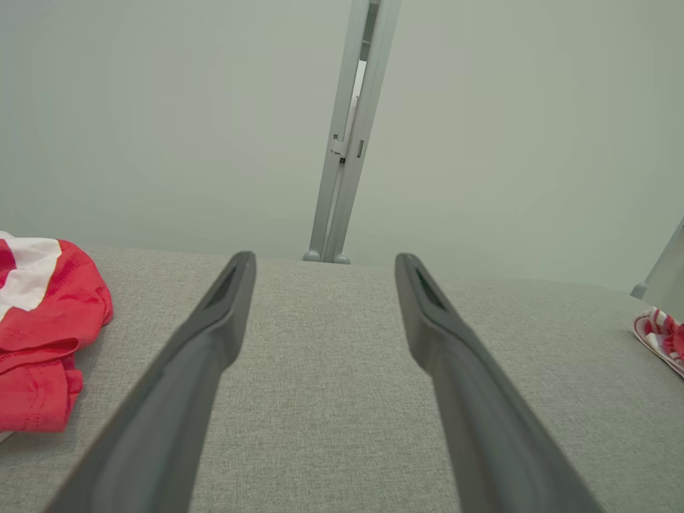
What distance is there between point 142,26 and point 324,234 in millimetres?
514

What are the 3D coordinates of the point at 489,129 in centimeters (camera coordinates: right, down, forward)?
(31.2, -27.1, 75.2)

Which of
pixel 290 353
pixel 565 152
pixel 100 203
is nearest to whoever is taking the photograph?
pixel 290 353

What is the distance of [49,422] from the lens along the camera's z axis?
0.181 m

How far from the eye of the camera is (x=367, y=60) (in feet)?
2.108

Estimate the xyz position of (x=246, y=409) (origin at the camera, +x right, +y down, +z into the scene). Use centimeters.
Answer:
(-6.8, 11.0, 24.7)

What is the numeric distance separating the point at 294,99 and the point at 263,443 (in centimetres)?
59.5

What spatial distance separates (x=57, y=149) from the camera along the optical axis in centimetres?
58.8

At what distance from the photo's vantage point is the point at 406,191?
77.7 centimetres

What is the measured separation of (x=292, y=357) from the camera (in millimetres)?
301

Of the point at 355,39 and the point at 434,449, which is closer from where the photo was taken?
the point at 434,449

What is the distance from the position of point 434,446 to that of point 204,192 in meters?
0.613

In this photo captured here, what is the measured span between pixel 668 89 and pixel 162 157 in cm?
112.1

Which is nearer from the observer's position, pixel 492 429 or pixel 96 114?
pixel 492 429

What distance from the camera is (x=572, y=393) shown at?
1.120 ft

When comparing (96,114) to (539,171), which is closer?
(96,114)

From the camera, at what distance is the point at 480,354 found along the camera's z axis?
0.246 feet

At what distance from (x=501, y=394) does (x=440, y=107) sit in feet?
2.427

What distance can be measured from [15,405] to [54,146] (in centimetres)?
60.5

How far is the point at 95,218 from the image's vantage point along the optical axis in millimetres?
661

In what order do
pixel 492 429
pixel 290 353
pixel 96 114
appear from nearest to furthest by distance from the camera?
pixel 492 429 < pixel 290 353 < pixel 96 114

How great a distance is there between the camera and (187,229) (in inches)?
28.12

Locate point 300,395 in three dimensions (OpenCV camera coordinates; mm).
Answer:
(-32, 106, 269)
